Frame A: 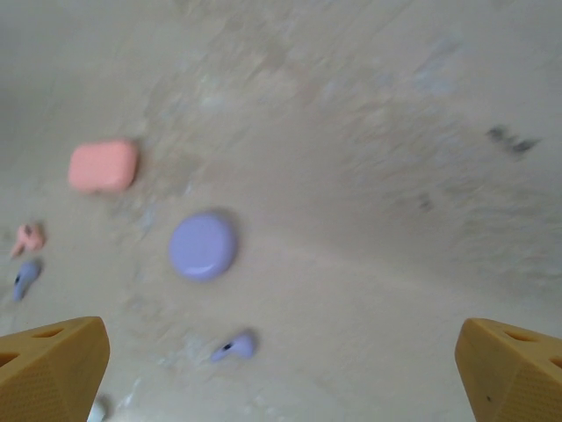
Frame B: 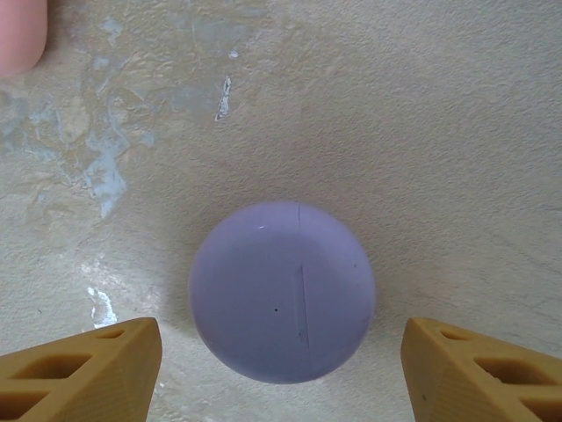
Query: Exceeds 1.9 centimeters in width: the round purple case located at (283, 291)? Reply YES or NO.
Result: YES
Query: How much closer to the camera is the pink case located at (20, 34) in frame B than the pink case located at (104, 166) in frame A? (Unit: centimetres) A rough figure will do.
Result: 20 centimeters
